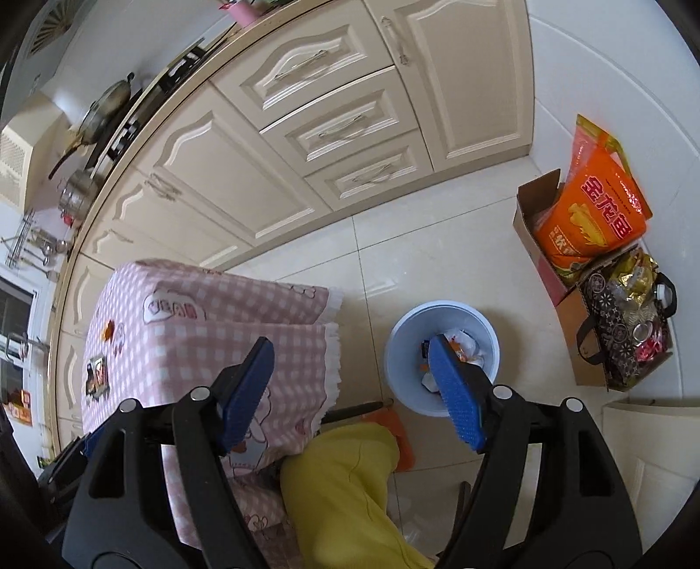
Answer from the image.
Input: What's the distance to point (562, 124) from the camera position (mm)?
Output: 505 millimeters.
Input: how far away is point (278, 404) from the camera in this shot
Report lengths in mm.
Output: 282 millimeters.
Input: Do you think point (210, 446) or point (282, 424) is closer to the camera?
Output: Point (210, 446).
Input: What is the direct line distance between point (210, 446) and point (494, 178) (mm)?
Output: 1069 millimeters.
